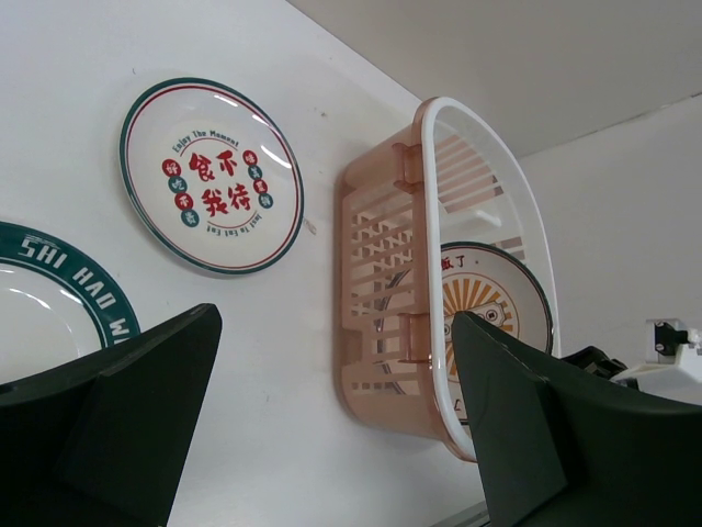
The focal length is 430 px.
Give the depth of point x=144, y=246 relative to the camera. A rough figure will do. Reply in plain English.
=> Seen from the camera, point x=144, y=246 lies at a depth of 37 cm.
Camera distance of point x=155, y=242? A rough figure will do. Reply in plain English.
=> In this image, the depth of point x=155, y=242 is roughly 38 cm.
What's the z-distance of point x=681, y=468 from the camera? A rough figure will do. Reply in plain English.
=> Point x=681, y=468 has a depth from the camera of 5 cm.
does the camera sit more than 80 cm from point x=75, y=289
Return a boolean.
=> false
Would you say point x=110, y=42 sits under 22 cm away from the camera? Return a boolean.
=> false
